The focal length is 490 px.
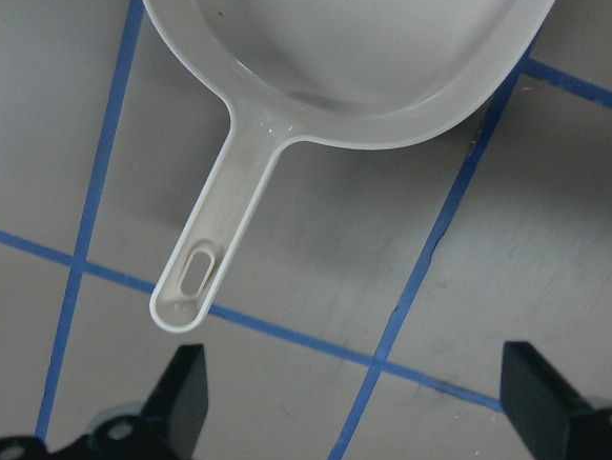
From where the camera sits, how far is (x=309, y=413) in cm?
39.7

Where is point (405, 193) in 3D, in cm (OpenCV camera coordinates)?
(6.8, -2.5, 33.7)

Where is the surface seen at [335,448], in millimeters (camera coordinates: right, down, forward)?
(25, 181, 406)

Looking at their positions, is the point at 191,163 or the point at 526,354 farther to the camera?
the point at 191,163

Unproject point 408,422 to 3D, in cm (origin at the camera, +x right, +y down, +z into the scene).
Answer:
(8.2, 15.5, 39.4)

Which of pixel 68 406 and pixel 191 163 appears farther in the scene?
pixel 68 406

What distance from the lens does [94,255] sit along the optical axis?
0.37m

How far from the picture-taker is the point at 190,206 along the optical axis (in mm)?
350

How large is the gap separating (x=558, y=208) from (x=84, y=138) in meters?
0.33

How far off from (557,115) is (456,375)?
20.3 cm

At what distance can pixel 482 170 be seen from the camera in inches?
12.96

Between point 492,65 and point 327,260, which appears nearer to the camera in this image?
point 492,65

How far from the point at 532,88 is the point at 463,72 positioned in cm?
4.9

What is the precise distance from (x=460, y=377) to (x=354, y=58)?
249 mm

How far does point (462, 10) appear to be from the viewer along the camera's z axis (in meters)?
0.29

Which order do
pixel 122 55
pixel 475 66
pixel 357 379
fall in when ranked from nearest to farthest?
pixel 475 66 < pixel 122 55 < pixel 357 379

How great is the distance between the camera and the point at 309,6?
0.990ft

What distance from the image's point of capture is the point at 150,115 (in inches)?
13.11

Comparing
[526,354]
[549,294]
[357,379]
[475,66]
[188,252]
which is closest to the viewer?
[526,354]

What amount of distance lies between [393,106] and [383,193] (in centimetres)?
5.9

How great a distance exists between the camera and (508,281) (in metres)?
0.35

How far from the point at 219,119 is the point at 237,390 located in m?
0.21

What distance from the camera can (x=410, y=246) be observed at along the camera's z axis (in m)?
0.35
